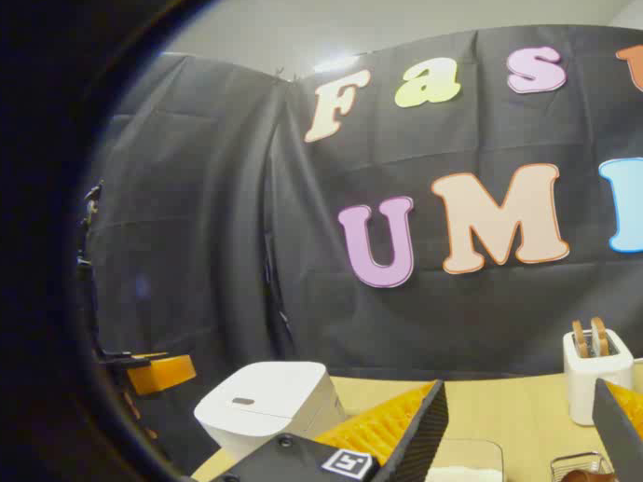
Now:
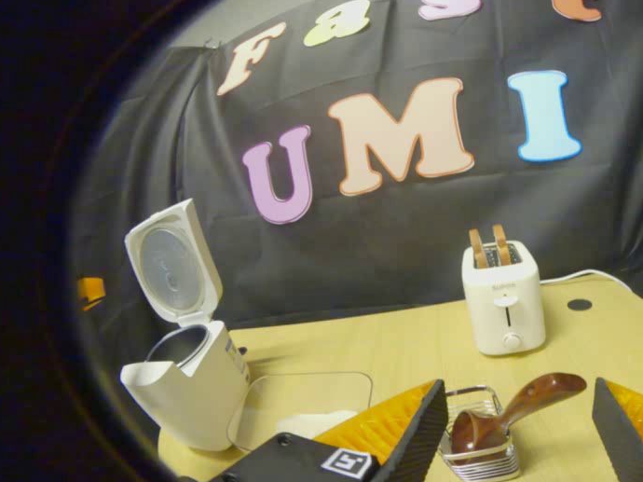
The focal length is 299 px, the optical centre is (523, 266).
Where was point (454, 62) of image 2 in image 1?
[549, 146]
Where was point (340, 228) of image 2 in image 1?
[439, 301]
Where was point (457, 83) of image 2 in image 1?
[553, 169]
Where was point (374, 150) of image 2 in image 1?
[477, 233]
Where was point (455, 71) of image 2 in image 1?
[550, 155]
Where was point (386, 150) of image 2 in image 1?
[488, 234]
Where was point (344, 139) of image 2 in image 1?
[448, 218]
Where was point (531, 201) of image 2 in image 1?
[620, 290]
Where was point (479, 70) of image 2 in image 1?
[572, 155]
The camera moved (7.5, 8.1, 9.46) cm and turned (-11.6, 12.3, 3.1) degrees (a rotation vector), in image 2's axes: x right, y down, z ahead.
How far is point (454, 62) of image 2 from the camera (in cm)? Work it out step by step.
In image 1: (549, 146)
Lens distortion: too large to triangulate
Estimated depth: about 63.6 cm
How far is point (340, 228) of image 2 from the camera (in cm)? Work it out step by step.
In image 1: (439, 301)
Lens distortion: too large to triangulate
Estimated depth: about 68.2 cm
